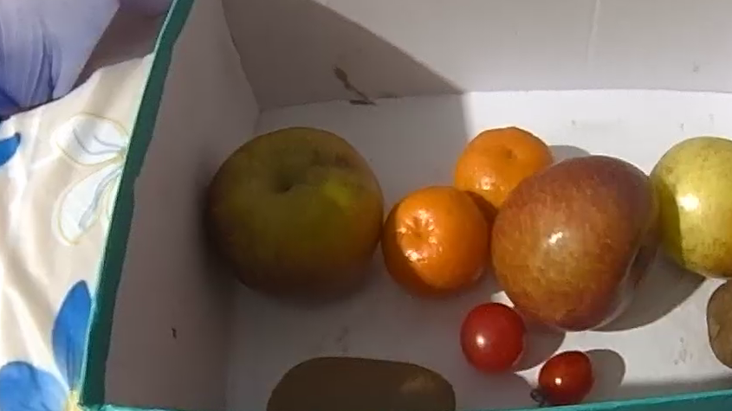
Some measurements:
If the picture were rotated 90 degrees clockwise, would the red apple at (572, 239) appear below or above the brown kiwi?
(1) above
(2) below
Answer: 2
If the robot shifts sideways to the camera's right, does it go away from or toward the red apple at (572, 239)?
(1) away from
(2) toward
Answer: 2
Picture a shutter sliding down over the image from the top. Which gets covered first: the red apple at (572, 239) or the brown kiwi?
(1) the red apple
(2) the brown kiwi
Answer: 1
